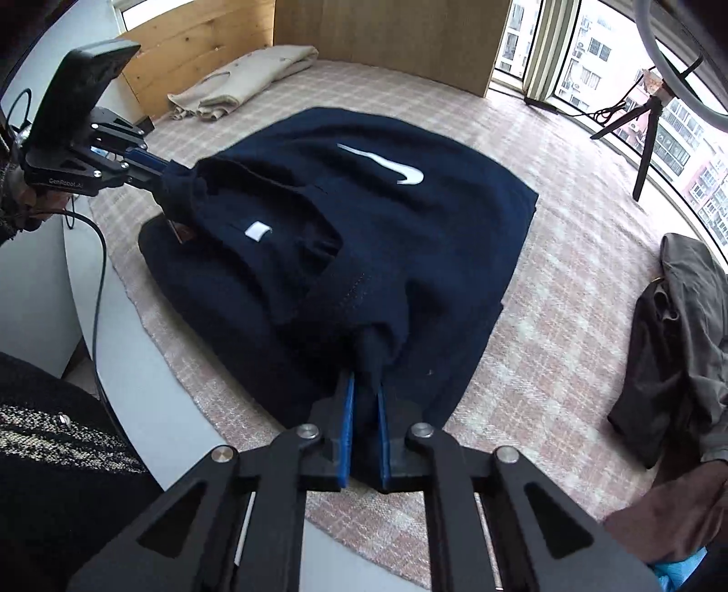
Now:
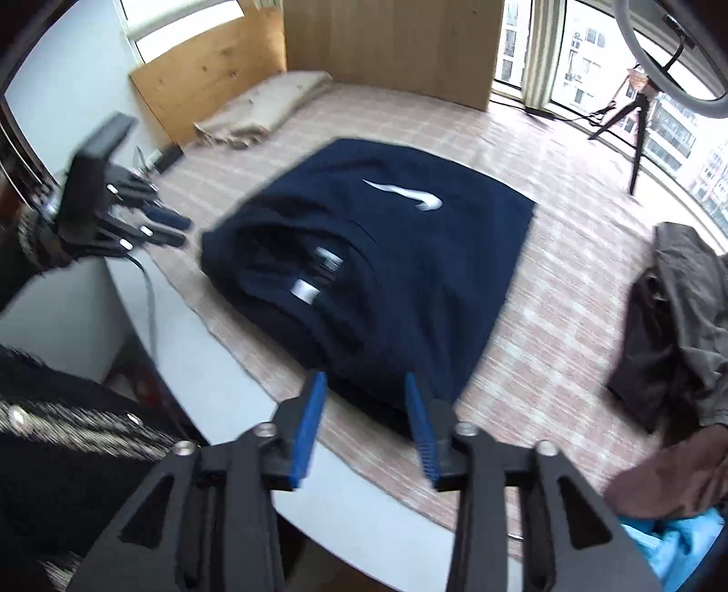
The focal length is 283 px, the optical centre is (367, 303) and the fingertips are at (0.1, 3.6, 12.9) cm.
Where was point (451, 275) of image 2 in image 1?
[435, 267]
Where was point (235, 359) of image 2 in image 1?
[166, 363]
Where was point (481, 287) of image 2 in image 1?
[470, 286]
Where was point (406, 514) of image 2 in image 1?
[361, 565]
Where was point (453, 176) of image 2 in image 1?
[444, 153]
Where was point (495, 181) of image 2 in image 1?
[492, 161]
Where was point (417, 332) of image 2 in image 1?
[390, 336]
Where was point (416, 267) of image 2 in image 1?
[393, 251]
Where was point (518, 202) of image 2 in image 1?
[518, 187]
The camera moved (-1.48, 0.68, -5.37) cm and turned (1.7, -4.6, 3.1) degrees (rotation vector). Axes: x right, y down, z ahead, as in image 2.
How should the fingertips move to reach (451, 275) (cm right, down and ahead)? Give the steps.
In image 1: (435, 267)
Lens distortion: small
Without the rotation = (435, 267) rotated by (-1.7, 4.6, -3.1) degrees = (457, 270)
Disparity in x = 457 - 451 = 6 px, too small to triangulate
Depth ≈ 21.6 cm
Right of the camera ≈ 6.7 cm
Down from the camera ≈ -2.2 cm
From the fingertips = (right, down, depth) - fingertips = (6.7, -2.2, 21.6) - (0.1, 3.6, 12.9) = (6.6, -5.8, 8.7) cm
Would the fingertips close on that exact spot? no
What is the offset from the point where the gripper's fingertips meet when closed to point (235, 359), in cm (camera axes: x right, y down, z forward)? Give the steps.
In image 1: (166, 363)
Lens distortion: too large to triangulate
Depth ≈ 24.0 cm
Right of the camera ≈ -12.4 cm
Down from the camera ≈ 5.3 cm
From the fingertips = (right, down, depth) - fingertips = (-12.4, 5.3, 24.0) - (0.1, 3.6, 12.9) = (-12.5, 1.7, 11.1) cm
Would the fingertips close on that exact spot? no
